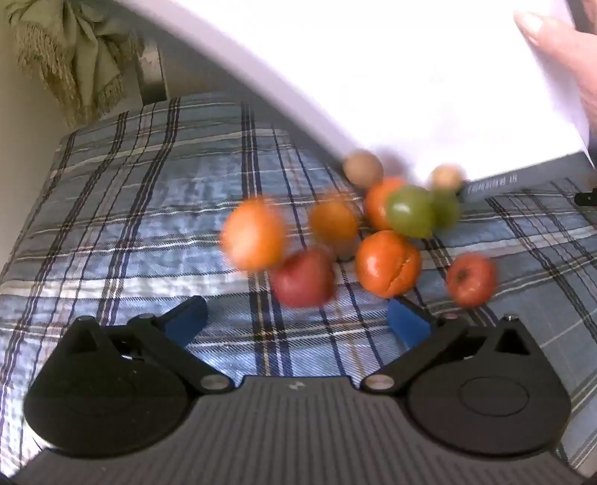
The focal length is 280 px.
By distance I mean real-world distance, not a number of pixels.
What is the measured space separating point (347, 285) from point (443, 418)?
12.3cm

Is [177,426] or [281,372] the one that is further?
[281,372]

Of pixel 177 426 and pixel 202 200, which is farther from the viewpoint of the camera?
pixel 202 200

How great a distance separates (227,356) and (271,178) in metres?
0.168

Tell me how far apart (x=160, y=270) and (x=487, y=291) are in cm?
20.4

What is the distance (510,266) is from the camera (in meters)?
0.171

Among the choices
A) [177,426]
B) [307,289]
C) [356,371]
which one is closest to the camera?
[177,426]

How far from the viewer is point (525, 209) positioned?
0.730 ft

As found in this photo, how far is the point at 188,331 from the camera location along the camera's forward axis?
115 mm

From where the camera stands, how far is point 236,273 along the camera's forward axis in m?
0.172

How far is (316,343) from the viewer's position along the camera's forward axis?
135mm

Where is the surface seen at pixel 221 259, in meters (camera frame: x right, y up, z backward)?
(-0.051, -0.016, -0.181)

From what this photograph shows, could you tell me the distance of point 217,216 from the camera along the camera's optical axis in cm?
21.2

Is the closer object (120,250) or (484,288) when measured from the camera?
(484,288)

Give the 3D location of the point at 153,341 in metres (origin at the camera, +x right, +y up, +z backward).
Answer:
(-0.046, -0.034, -0.075)

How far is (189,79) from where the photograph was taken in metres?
0.443

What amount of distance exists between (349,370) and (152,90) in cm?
55.3

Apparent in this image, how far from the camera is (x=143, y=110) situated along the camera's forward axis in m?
0.339

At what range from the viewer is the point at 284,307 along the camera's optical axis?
155 mm

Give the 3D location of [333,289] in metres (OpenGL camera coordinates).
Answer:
(0.020, -0.031, -0.154)

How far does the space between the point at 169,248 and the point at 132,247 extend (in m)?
0.034

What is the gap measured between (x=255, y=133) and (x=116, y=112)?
32.2 cm

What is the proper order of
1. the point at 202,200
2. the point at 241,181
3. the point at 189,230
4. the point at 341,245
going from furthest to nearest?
the point at 241,181 > the point at 202,200 > the point at 189,230 > the point at 341,245
